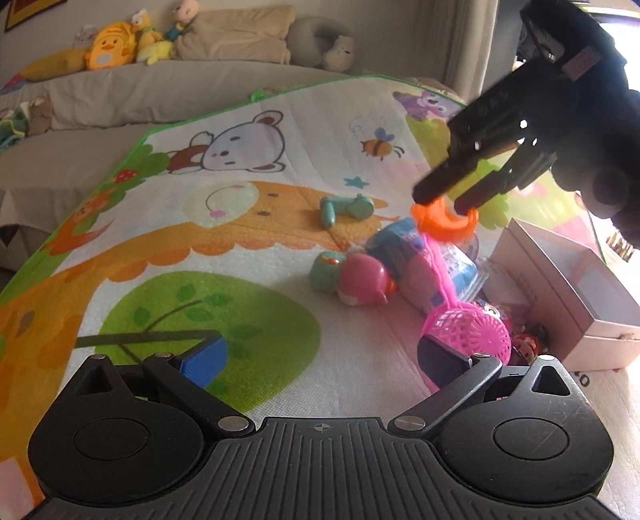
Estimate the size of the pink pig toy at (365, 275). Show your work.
Physical size ≈ 4.0 cm
Edges: (364, 254), (368, 304)
Size in pixels = √((368 - 364)² + (304 - 254)²) = 50 px
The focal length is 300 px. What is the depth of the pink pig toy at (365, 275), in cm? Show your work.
Distance from the camera = focal length · physical size / size in pixels = 300 · 4.0 / 50 = 24.0 cm
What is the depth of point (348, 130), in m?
0.56
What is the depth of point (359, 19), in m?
1.01
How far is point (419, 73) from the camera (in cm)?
99.3
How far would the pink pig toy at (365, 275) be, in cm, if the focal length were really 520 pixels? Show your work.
Distance from the camera = focal length · physical size / size in pixels = 520 · 4.0 / 50 = 41.6 cm
